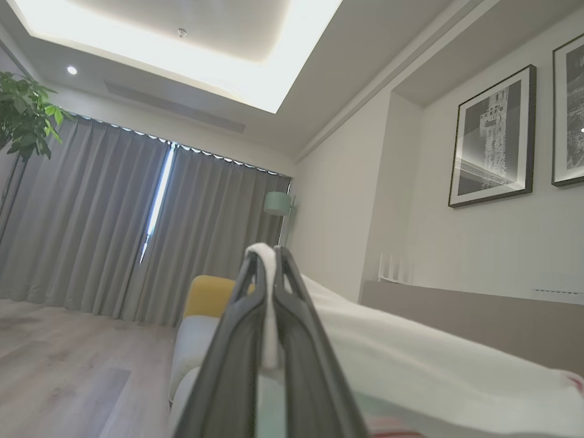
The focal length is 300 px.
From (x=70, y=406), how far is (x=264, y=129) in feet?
9.313

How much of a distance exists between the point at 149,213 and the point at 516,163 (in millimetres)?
3116

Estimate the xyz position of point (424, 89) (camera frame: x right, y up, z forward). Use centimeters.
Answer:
(83.8, 82.0, 197.3)

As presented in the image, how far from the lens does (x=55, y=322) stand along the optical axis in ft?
7.342

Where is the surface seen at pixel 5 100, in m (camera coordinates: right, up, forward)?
(-2.158, 0.908, 2.022)

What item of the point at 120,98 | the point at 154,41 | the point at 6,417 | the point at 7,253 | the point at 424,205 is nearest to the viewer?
the point at 6,417

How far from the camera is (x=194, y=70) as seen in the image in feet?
8.639

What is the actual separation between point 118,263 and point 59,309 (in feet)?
2.257

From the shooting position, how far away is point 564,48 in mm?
1286

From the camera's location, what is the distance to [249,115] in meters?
3.056

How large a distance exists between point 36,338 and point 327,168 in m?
2.611

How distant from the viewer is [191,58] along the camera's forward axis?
2.491m

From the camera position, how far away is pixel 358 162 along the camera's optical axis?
222.3cm

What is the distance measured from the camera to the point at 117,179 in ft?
10.125

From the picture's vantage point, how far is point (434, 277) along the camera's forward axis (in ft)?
5.363

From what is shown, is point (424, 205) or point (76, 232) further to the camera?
point (76, 232)

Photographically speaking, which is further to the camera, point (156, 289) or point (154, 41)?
point (156, 289)
